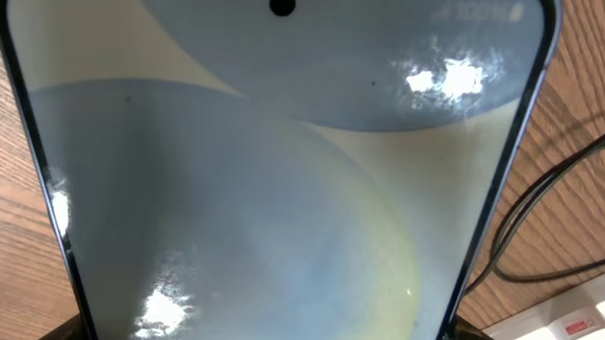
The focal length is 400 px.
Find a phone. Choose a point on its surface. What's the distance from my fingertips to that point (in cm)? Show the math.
Where the fingertips would meet: at (273, 332), depth ≈ 9.5 cm
Phone: at (274, 111), depth ≈ 6.0 cm
Forward = object depth - fingertip depth = 6.0 - 9.5 = -3.5 cm
Right of the fingertips ≈ 0.1 cm
Down from the fingertips ≈ -4.5 cm
Distance = √(forward² + right² + down²) = √((-3.5)² + 0.1² + (-4.5)²) = 5.7 cm
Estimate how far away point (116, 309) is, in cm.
7.7
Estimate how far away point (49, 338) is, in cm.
7.4
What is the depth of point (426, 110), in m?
0.060
